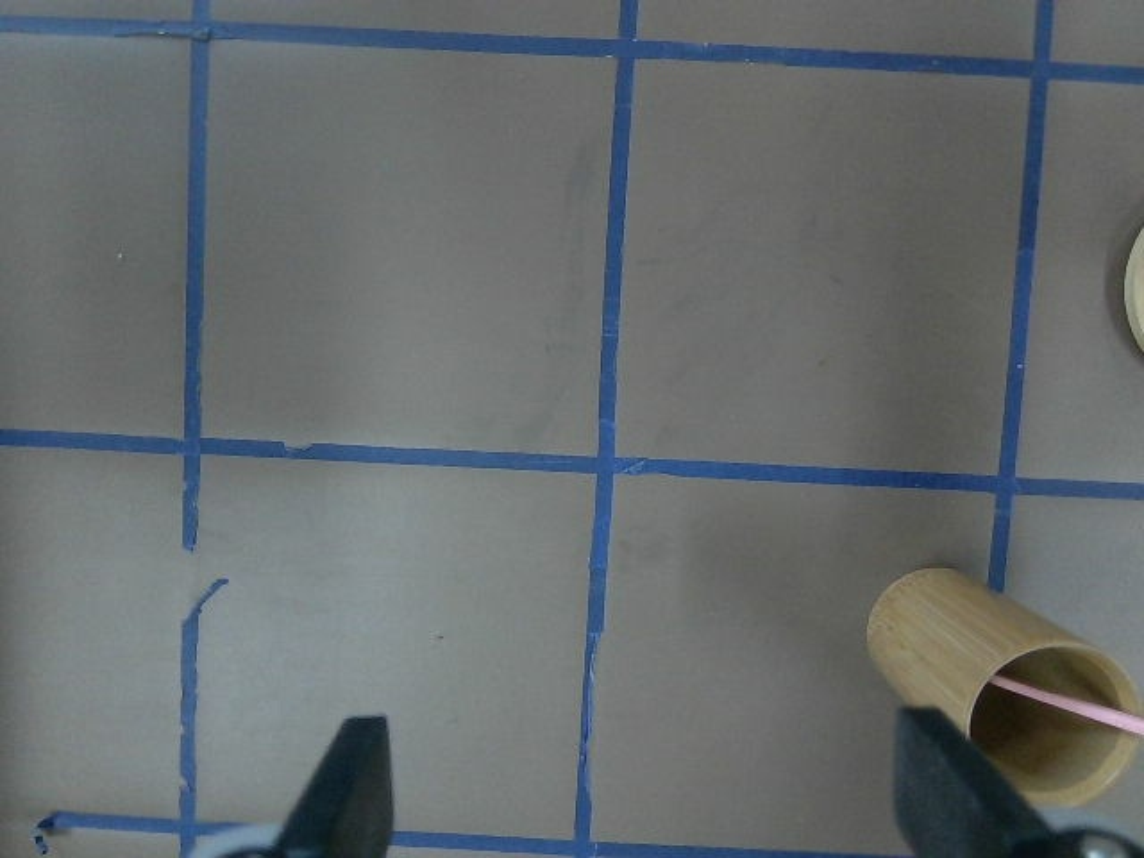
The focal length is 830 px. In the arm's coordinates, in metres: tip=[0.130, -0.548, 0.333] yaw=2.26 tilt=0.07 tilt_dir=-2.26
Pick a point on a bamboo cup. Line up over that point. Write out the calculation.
Bamboo cup: pixel (942, 633)
Spot straight below the gripper: (606, 511)
Gap right in the picture ≈ 0.168 m
Gap up in the picture ≈ -0.056 m
Picture right, in the arm's axes = (cos(yaw), sin(yaw)) = (cos(2.26), sin(2.26)) = (-0.636, 0.772)
Picture up, in the arm's axes = (-sin(yaw), cos(yaw)) = (-0.772, -0.636)
Move = gap right · picture right + gap up · picture up = 0.168 · (-0.636, 0.772) + (-0.056) · (-0.772, -0.636) = (-0.064, 0.165) m
Target = tip + move = (0.130, -0.548) + (-0.064, 0.165) = (0.066, -0.383) m
Distance to move = √((-0.064)² + 0.165²) = 0.177 m
Already lined up (within 0.02 m)? 0.177 ≥ 0.02, so no
